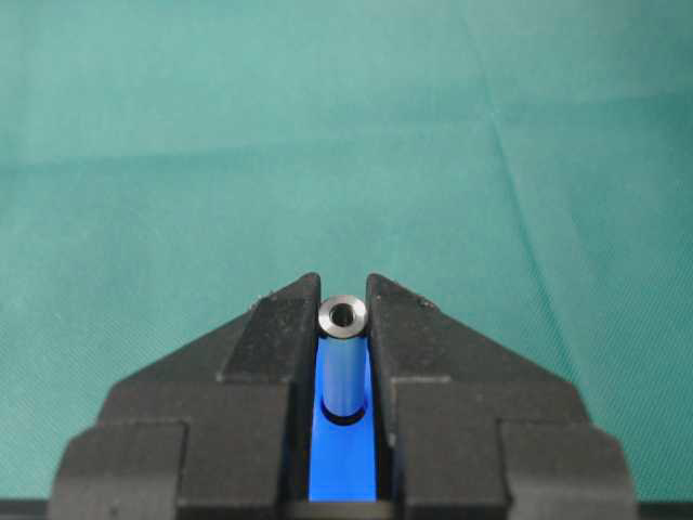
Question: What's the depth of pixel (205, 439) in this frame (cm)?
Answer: Close to 8.2 centimetres.

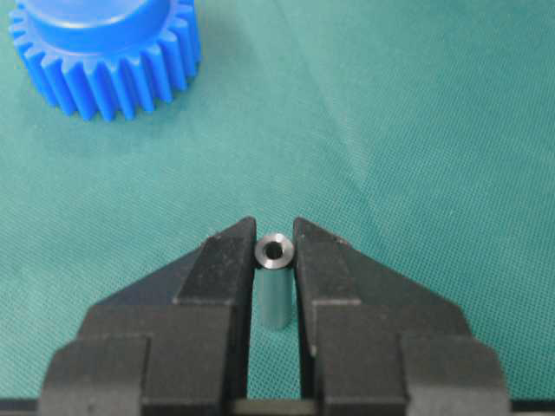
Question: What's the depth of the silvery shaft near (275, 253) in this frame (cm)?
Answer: Close to 14.9 centimetres.

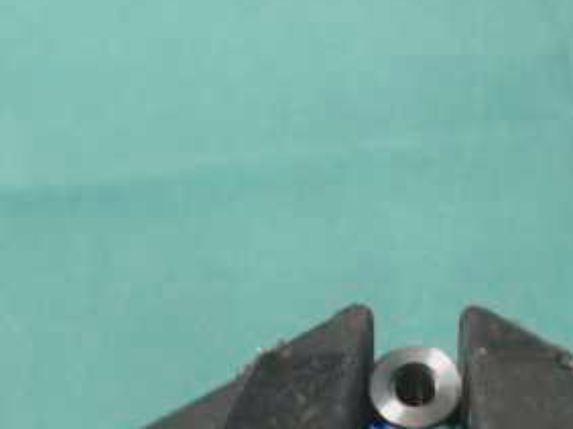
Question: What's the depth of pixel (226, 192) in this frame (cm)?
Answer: Close to 34.7 centimetres.

